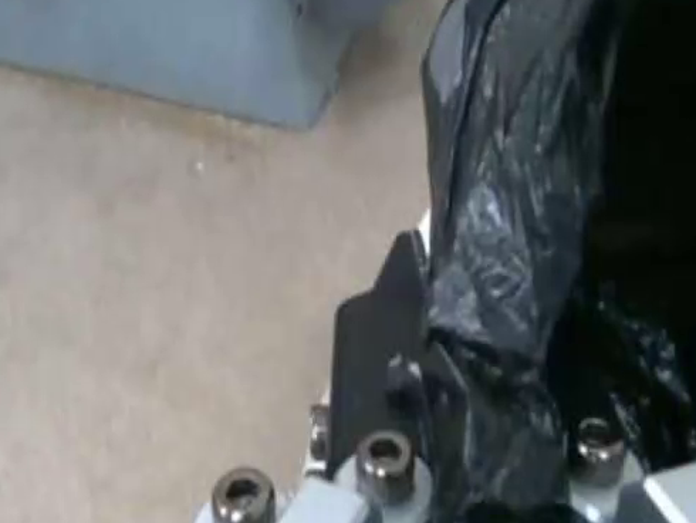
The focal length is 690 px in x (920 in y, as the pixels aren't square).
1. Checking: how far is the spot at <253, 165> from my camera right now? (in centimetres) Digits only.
67.3
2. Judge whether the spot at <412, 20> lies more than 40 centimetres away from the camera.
Yes
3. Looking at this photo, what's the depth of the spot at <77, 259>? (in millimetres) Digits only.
634
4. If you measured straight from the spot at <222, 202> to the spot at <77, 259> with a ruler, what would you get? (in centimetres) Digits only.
13.7
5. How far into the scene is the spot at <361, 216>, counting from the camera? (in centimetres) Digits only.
62.9
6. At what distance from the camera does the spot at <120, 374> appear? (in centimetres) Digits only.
56.7
